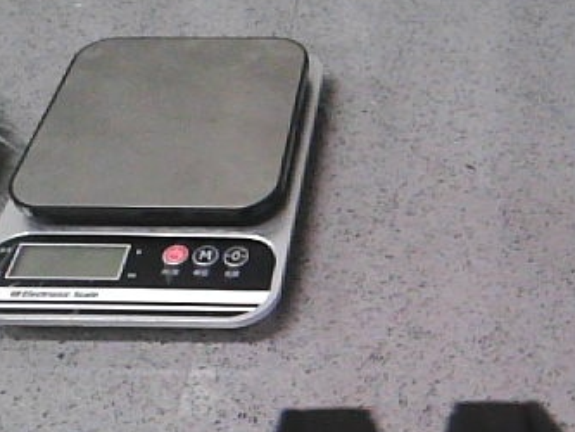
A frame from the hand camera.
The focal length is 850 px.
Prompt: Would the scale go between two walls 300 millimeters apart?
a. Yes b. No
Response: a

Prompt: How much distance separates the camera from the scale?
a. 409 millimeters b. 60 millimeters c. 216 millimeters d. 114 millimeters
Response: a

